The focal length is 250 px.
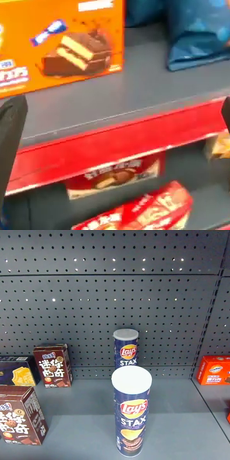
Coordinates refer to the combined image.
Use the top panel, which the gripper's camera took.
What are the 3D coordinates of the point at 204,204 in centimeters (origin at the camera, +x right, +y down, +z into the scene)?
(21.9, 21.9, 62.6)

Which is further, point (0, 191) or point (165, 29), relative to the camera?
point (165, 29)

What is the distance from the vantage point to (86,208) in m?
0.61

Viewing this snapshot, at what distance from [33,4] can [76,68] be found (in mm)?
85

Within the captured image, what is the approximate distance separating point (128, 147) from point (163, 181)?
437 millimetres

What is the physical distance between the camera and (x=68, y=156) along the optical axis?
0.810 feet

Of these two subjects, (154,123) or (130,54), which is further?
(130,54)

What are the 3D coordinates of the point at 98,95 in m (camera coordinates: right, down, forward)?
(-0.019, -0.023, 0.290)

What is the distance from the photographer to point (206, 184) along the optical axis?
26.08 inches

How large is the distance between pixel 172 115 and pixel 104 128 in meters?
0.07

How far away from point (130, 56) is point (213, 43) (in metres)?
0.11

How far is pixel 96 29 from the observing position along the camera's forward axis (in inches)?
10.95

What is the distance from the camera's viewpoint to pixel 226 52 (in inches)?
12.77

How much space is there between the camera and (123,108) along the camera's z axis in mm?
271

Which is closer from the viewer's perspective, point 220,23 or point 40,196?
point 220,23

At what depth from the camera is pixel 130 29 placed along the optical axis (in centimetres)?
41.6

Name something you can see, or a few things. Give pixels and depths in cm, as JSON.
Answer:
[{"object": "orange cake box", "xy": [33, 38], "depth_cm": 25.4}]

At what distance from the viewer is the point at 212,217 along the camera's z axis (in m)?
0.61
